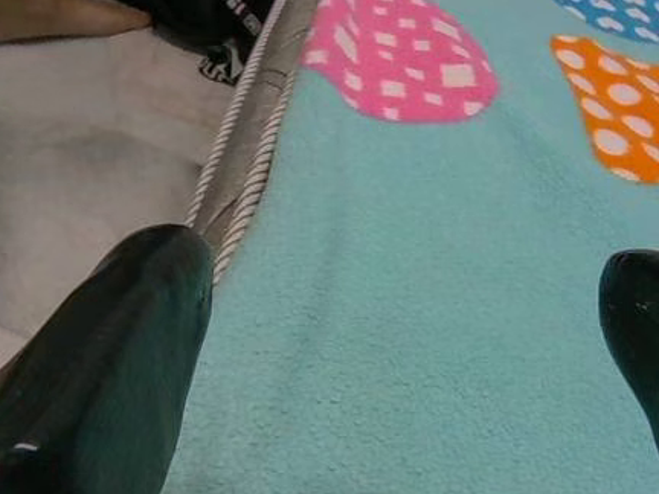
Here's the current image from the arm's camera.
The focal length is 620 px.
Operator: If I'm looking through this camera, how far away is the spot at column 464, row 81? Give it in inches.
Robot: 12.8 inches from the camera.
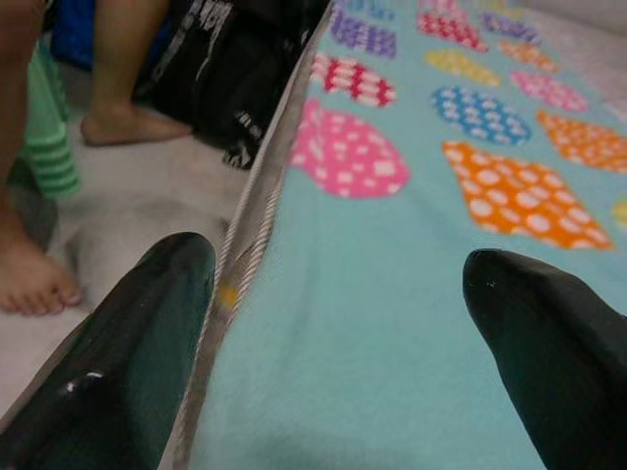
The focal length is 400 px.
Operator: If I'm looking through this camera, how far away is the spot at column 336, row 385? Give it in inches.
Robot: 7.6 inches from the camera.
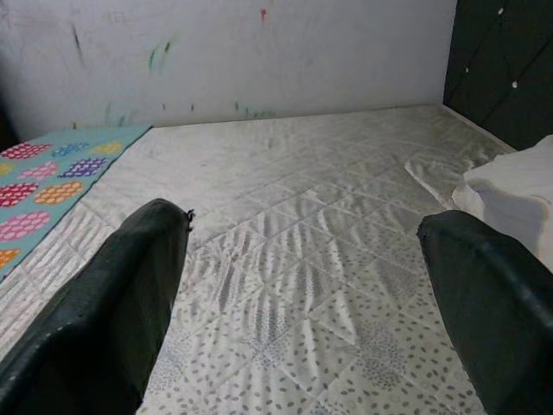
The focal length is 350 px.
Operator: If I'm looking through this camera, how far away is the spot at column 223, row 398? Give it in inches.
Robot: 17.5 inches from the camera.
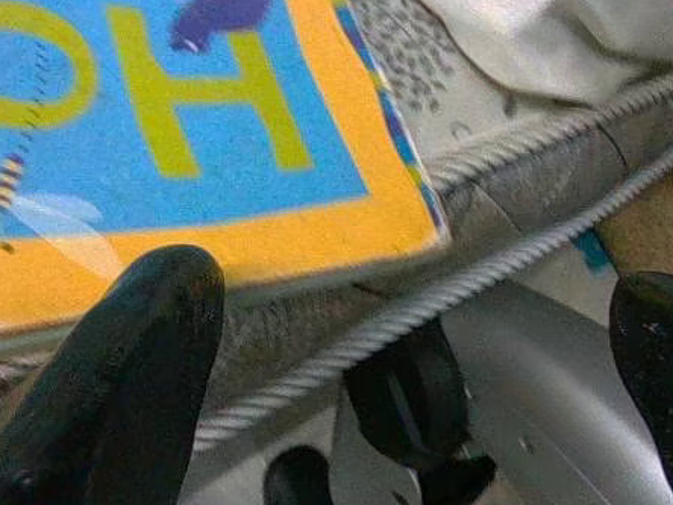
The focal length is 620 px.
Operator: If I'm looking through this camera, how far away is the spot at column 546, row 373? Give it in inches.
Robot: 9.4 inches from the camera.
